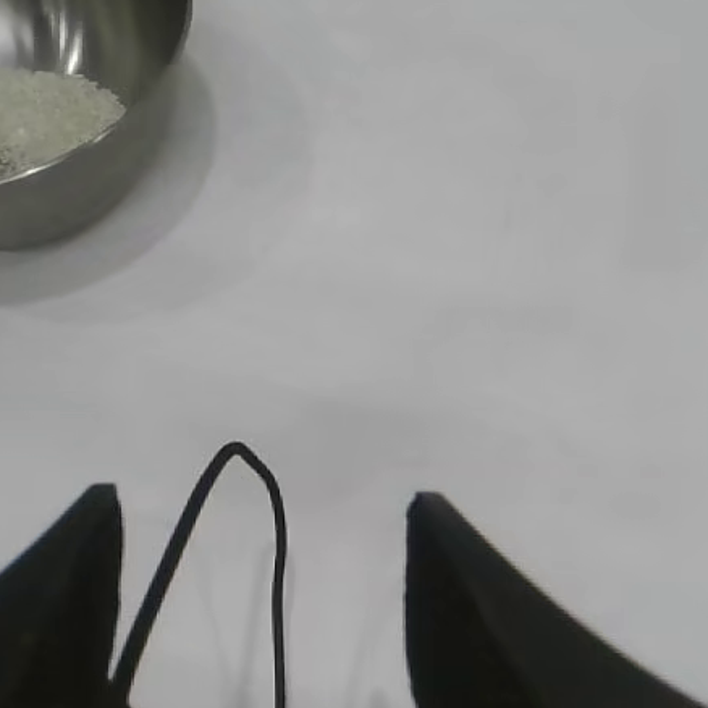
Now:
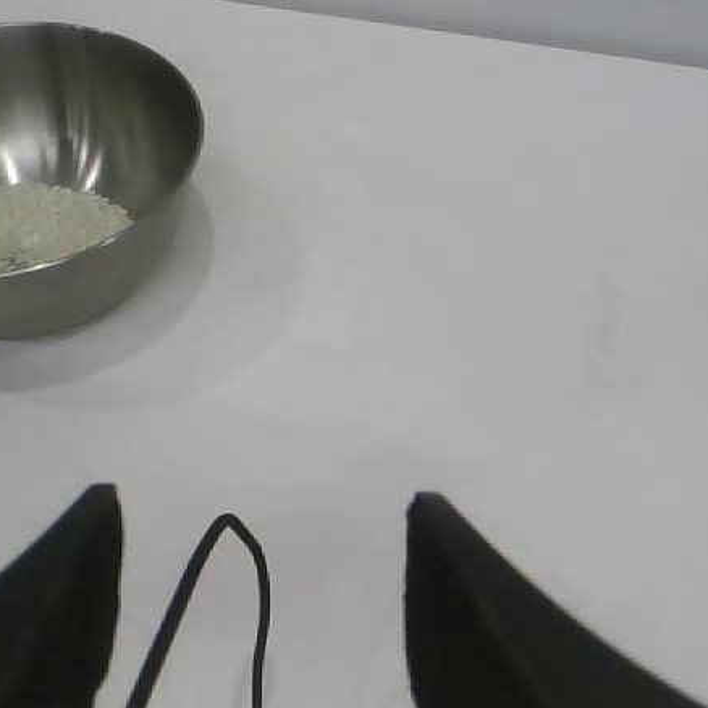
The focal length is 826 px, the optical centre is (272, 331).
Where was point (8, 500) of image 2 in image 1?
[20, 421]
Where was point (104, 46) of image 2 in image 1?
out of view
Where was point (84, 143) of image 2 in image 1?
[62, 18]
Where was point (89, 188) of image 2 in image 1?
[73, 70]
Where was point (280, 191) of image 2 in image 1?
[284, 58]
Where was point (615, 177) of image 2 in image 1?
[659, 12]
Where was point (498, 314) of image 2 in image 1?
[530, 183]
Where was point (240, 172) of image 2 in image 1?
[238, 38]
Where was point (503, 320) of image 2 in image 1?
[536, 190]
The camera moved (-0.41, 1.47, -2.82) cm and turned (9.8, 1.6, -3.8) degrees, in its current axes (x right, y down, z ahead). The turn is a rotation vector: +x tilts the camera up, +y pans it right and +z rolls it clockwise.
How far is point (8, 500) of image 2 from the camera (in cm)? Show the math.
Match in image 1: (20, 421)
Lens distortion: small
Corrected for the turn = (20, 421) rotated by (-9.8, -1.6, 3.8) degrees = (-25, 551)
Shift in y = 551 - 500 = 51 px
Pixels from centre = 551 - 331 = 220 px
Depth = (focal length * move down - pixels from centre * move ahead) / shift = (826 * 1.47 - 220 * (-2.82)) / 51 = (1214.22 - (-620.4)) / 51 = 1834.62 / 51 = 36.0 cm
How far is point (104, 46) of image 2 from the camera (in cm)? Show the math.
Match in image 1: out of view, so can't triangulate
Depth by eye: about 46.2 cm
